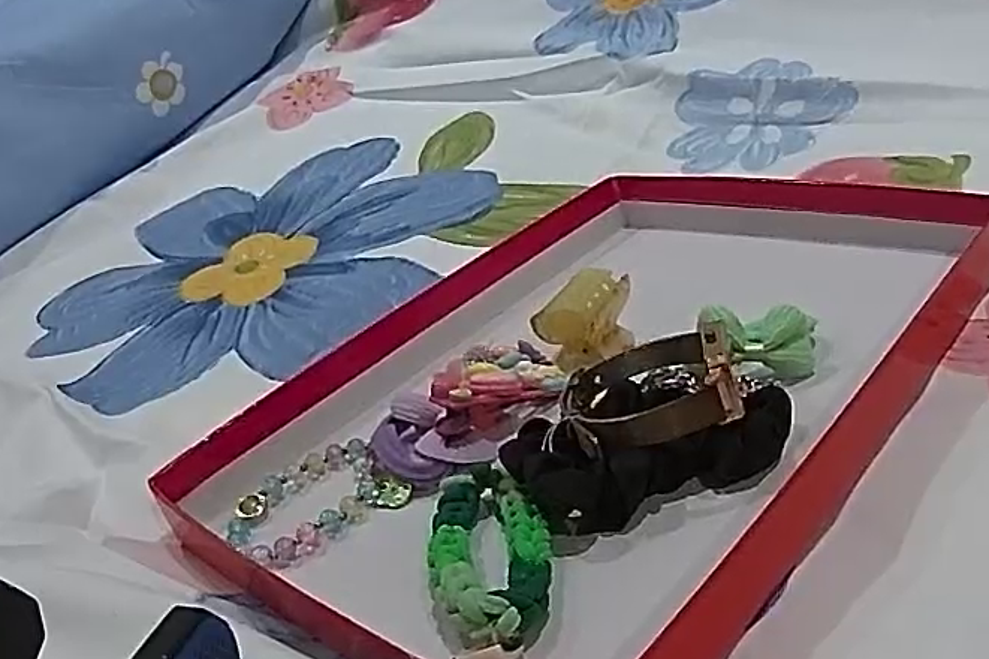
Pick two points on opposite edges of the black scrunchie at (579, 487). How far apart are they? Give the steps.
True span ≈ 8.0 cm
Edges: (518, 483), (784, 444)
Span in the image = √((784 − 518)² + (483 − 444)²) = 269 px
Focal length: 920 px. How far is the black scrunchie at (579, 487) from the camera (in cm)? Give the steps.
Depth = focal length × true span / span in the image = 920 × 8.0 / 269 = 27.4 cm
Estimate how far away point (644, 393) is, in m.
0.29
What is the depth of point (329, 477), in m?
0.31
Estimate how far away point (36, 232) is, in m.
0.58
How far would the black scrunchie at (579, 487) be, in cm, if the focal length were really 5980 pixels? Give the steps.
Depth = focal length × true span / span in the image = 5980 × 8.0 / 269 = 177.8 cm
